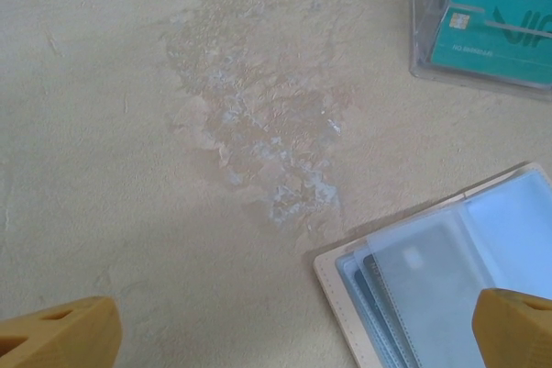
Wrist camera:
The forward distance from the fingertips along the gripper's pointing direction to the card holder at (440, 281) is 7.4 cm.
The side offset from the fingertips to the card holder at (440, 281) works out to 7.7 cm right.
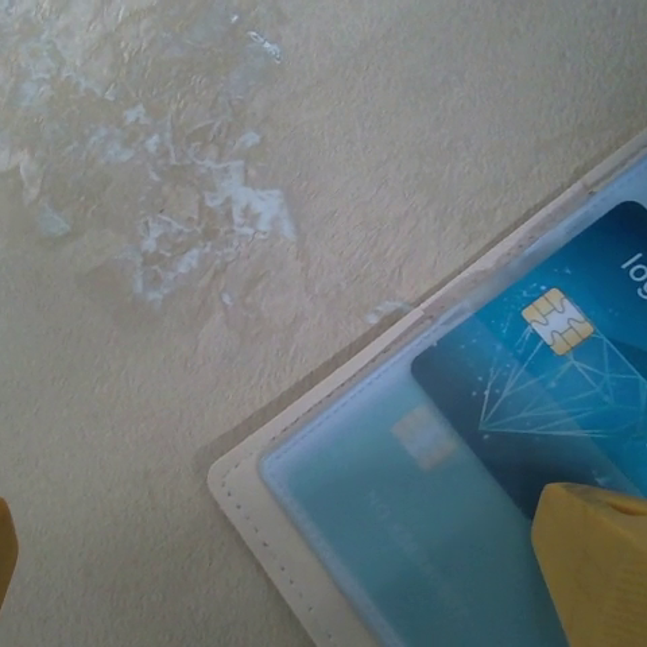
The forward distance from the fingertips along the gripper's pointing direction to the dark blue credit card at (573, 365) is 1.8 cm.
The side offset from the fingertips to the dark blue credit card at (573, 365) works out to 5.9 cm right.
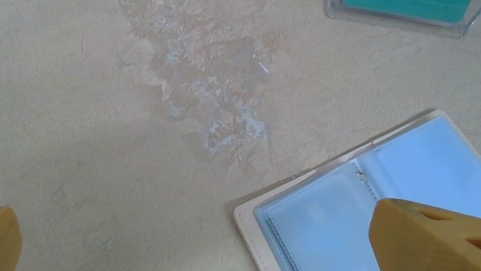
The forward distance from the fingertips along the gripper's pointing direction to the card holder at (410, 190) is 9.4 cm.
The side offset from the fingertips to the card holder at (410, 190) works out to 13.1 cm right.
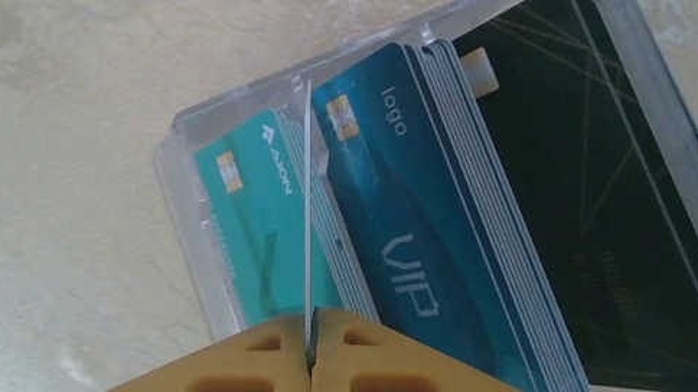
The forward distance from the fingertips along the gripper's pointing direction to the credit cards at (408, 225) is 4.3 cm.
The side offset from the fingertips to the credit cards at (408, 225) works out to 2.2 cm right.
